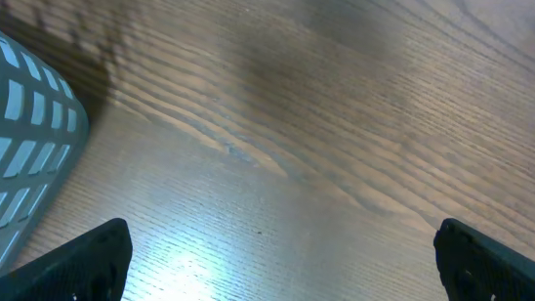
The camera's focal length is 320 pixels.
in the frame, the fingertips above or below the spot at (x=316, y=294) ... Above.
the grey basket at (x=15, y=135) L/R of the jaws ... Left.
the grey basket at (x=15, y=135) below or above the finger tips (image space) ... Above.
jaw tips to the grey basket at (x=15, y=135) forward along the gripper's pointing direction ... 3 in.
